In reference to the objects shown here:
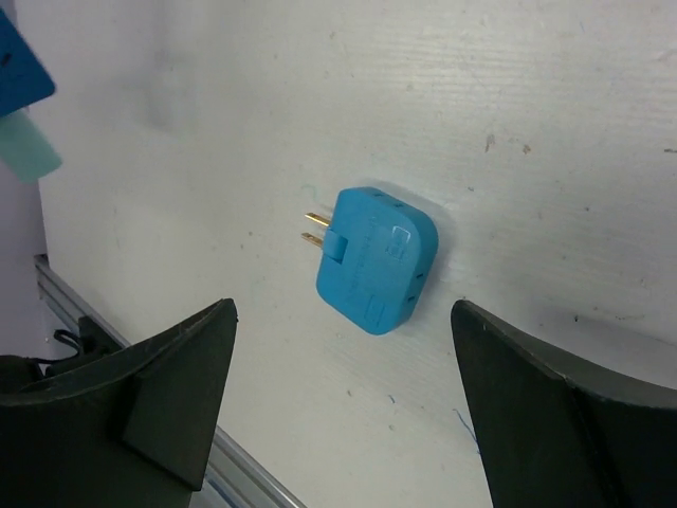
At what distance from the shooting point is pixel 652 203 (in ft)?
0.453

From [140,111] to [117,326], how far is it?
0.844 feet

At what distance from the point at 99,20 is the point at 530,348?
1.482ft

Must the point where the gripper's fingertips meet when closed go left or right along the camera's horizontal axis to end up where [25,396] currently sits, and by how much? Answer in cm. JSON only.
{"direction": "left", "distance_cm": 4.9}

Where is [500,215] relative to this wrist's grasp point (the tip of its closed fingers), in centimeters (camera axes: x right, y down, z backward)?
(6.5, -3.7, -2.2)

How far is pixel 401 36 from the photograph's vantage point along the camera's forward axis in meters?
0.186

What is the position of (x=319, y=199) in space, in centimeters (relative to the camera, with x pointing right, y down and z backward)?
(-1.5, -3.5, -23.6)

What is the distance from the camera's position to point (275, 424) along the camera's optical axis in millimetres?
305

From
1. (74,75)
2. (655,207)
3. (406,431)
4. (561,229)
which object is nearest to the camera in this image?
(655,207)

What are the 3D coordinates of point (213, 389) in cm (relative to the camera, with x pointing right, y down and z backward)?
(-4.0, 3.9, -12.5)

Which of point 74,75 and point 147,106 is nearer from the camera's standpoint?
point 147,106

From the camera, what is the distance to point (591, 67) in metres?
0.142

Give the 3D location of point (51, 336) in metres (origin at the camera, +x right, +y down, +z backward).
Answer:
(-0.480, 0.122, -0.668)

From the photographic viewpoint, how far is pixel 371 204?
19.3 cm

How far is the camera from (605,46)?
0.139 meters

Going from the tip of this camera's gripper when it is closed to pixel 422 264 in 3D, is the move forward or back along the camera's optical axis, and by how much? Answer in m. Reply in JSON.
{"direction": "forward", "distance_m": 0.037}

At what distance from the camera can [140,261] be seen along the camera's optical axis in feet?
1.342

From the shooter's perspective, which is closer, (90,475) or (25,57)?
(90,475)

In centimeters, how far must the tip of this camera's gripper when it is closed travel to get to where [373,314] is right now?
5.6

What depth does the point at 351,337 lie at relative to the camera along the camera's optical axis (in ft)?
0.784

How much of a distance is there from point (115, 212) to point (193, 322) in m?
0.368

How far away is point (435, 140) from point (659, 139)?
82mm

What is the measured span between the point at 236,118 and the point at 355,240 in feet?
0.437

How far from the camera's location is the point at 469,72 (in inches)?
6.67

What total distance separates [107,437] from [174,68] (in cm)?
30.8

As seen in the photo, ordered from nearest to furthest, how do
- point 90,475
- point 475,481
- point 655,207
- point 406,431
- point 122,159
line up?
1. point 90,475
2. point 655,207
3. point 475,481
4. point 406,431
5. point 122,159

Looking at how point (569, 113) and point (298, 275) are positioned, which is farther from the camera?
point (298, 275)
